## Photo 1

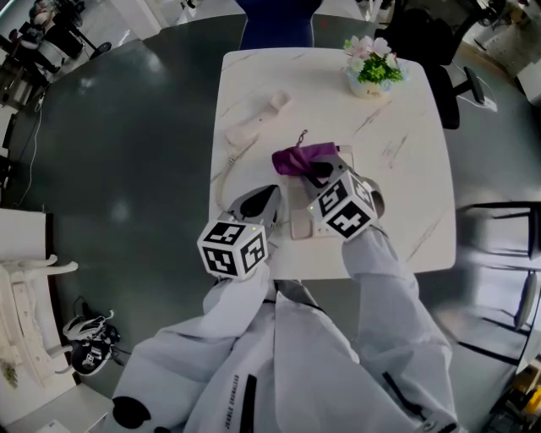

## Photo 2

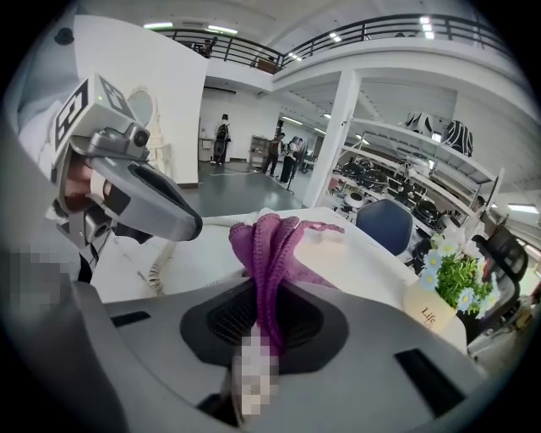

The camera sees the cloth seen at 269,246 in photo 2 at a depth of 10.0 centimetres.
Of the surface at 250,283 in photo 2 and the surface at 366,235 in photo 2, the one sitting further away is the surface at 366,235 in photo 2.
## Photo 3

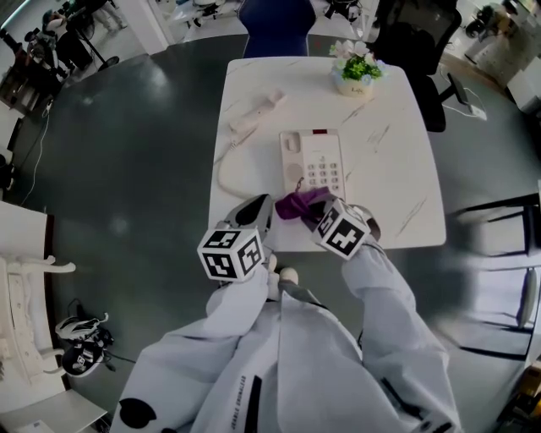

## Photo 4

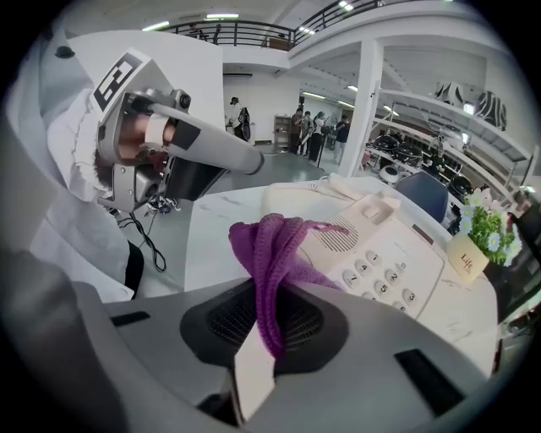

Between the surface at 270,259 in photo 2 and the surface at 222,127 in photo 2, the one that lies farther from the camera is the surface at 222,127 in photo 2.
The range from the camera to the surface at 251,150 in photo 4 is 10.2 centimetres.
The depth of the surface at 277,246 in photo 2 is 9.8 centimetres.
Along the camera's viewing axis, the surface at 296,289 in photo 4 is 7.7 centimetres out.
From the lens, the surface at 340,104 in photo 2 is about 132.3 centimetres away.
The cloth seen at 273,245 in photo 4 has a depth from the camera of 10.2 centimetres.
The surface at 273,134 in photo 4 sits 434.3 centimetres from the camera.
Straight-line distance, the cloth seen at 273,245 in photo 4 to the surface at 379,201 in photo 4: 19.0 centimetres.
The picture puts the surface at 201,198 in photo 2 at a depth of 196.7 centimetres.
